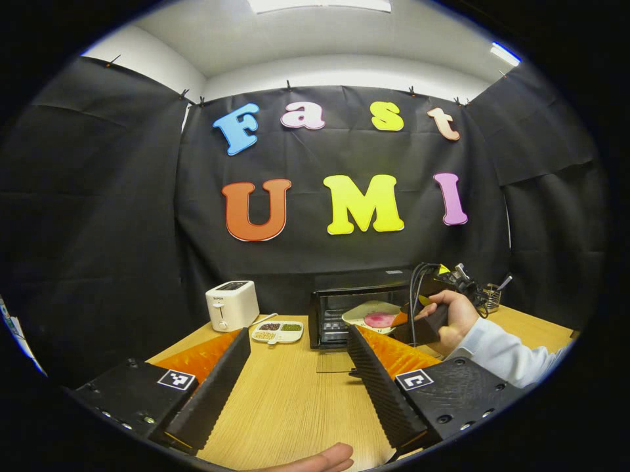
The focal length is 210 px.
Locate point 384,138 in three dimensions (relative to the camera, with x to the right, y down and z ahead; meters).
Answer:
(0.353, -0.548, 0.898)

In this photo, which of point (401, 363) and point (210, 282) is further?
point (210, 282)

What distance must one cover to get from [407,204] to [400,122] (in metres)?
0.535

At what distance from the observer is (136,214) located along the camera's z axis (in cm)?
57.8

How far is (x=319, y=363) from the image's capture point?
402mm

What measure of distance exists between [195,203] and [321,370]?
0.852m

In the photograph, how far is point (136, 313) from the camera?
1.702ft

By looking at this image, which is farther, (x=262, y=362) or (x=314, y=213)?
(x=314, y=213)

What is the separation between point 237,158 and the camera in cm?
87.5

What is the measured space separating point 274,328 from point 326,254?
0.387 m

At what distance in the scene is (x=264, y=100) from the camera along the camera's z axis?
0.886m

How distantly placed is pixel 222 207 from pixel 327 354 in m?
0.770

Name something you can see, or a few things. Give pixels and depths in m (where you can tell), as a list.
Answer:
- white toaster (230, 304): 0.546 m
- black electric oven (344, 308)

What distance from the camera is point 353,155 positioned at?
0.891 meters

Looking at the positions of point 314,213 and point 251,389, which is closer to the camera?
point 251,389

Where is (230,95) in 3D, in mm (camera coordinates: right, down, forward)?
(-506, -1003, 939)

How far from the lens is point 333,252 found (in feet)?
2.720

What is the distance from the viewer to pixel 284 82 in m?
0.949
